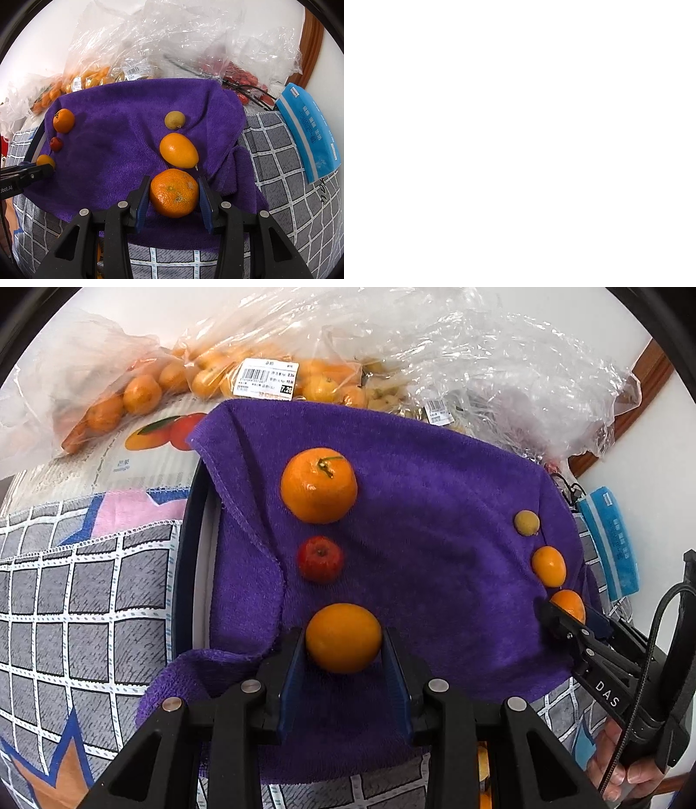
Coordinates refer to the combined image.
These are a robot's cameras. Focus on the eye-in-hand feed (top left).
The camera's distance to the plush purple towel located at (120, 137) is greater than its distance to point (170, 190) by 6.9 cm.
Behind the dimpled mandarin located at (174, 192), at a greater camera distance, sits point (264, 188), by 3.3 cm.
Looking through the camera, point (66, 137) is about 16.8 cm away.
The camera's distance to point (249, 56) comes out to 21.0 cm.
